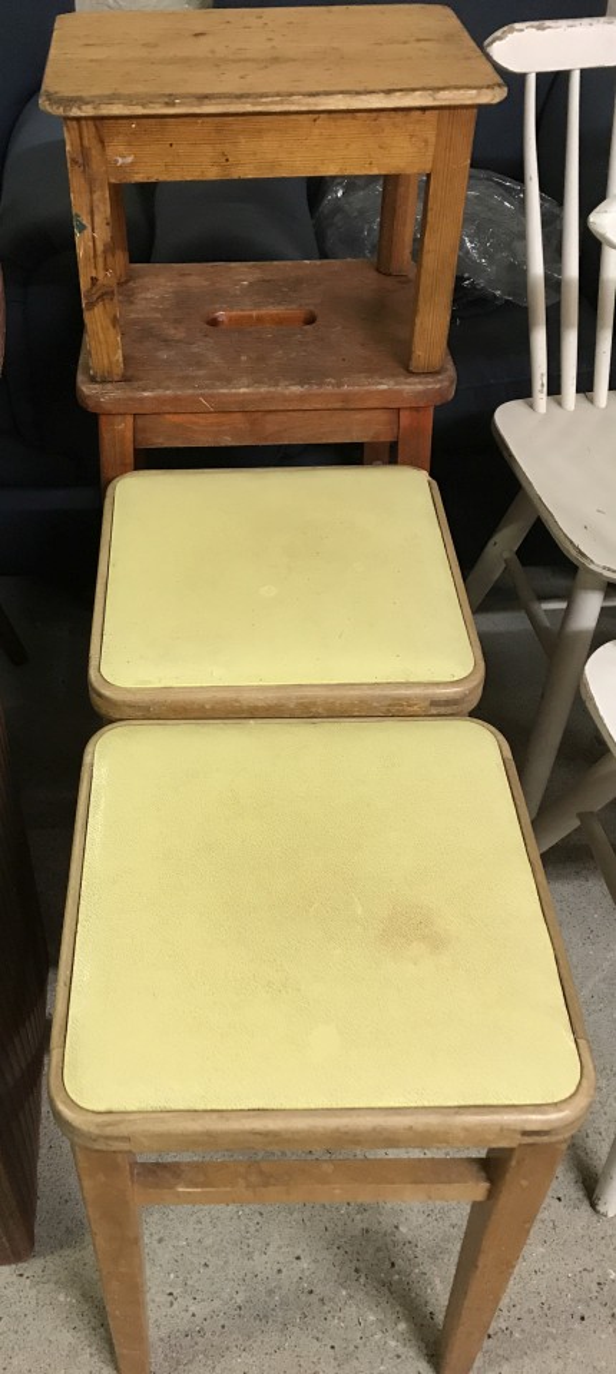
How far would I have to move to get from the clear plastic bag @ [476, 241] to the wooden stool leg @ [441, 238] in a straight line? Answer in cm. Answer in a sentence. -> The wooden stool leg @ [441, 238] lies at a distance from the clear plastic bag @ [476, 241] of about 65 centimetres.
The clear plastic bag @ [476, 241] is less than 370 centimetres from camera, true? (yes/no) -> Yes
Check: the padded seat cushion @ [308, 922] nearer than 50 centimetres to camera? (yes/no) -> No
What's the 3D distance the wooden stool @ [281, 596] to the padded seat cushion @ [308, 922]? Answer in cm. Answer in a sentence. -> The actual distance between the wooden stool @ [281, 596] and the padded seat cushion @ [308, 922] is close to 30 centimetres.
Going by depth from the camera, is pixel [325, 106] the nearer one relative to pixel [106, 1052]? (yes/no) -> No
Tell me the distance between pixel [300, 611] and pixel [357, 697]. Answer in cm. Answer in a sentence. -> As the crow flies, pixel [300, 611] to pixel [357, 697] is 10 centimetres.
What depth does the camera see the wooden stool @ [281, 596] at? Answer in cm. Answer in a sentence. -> The distance from the camera to the wooden stool @ [281, 596] is 133 centimetres.
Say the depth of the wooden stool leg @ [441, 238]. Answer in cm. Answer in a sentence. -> In this image, the depth of the wooden stool leg @ [441, 238] is roughly 140 centimetres.
